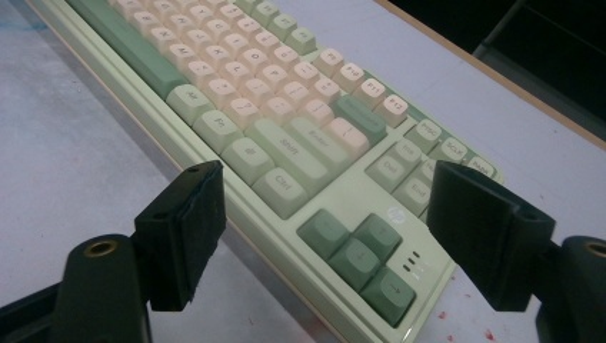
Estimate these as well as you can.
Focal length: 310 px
After rotating the photo 90 degrees counterclockwise, is the Ctrl key near (276, 187) higher or lower than the green space bar near (159, 73)? Higher
Which half of the picture would contain the green space bar near (159, 73), right or left, after a flip that keeps the left and right edges where they are? Left
If you read the image row by row starting at the bottom edge, which of the Ctrl key near (276, 187) or the green space bar near (159, 73) comes up first? The Ctrl key
